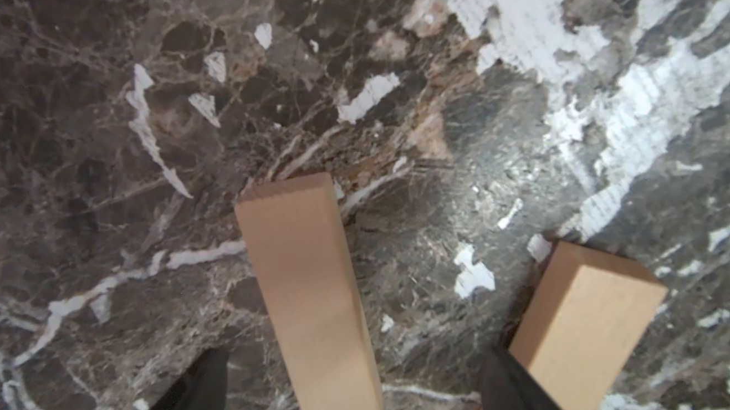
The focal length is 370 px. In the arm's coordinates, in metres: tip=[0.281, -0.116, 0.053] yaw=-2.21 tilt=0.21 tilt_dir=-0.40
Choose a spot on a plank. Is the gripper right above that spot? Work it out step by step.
Plank: pixel (306, 306)
Going straight down, the gripper lands at: (358, 304)
Error right in the image ≈ -0.016 m
Error up in the image ≈ 0.000 m
Image right, in the arm's axes = (cos(yaw), sin(yaw)) = (cos(-2.21), sin(-2.21)) = (-0.597, -0.803)
Image up, in the arm's axes = (-sin(yaw), cos(yaw)) = (0.803, -0.597)
Move = error right × image right + error up × image up = -0.016 × (-0.597, -0.803) + 0.000 × (0.803, -0.597) = (0.010, 0.013) m
Goal = tip + move = (0.281, -0.116) + (0.010, 0.013) = (0.291, -0.103) m
Length of the move = √(0.010² + 0.013²) = 0.016 m
Lined up (within 0.02 m)? 0.016 < 0.02, so yes
